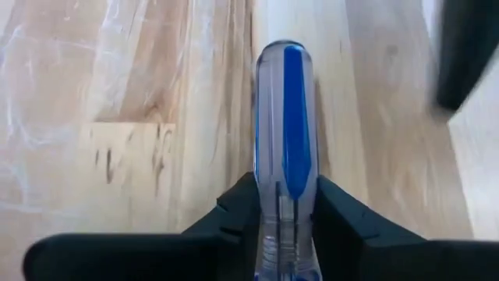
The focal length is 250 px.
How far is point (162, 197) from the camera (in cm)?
10.9
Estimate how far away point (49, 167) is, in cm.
11.1
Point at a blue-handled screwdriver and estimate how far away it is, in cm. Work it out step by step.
Position in the image: (286, 148)
Edges: (254, 161), (317, 160)
Size in pixels = sqrt((317 - 254)**2 + (161 - 160)**2) = 63 px
Actual size ~ 2.3 cm
Depth = focal length * actual size / size in pixels = 250 * 2.3 / 63 = 9.1 cm
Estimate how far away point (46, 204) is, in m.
0.11
